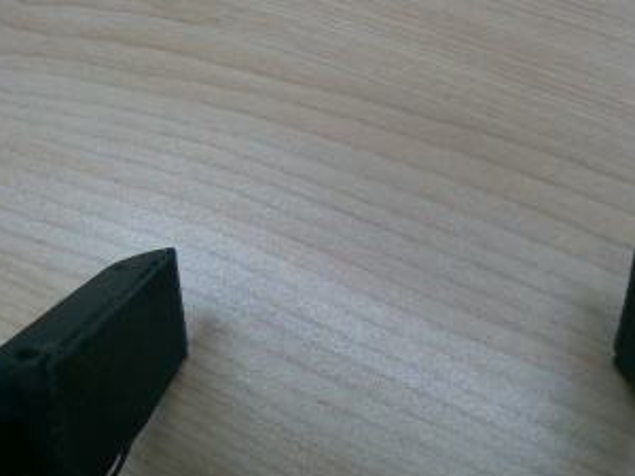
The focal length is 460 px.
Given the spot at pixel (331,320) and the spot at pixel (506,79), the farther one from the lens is the spot at pixel (506,79).
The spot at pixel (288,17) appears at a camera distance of 14.6 cm.
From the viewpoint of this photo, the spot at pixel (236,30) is 14.4 cm away.
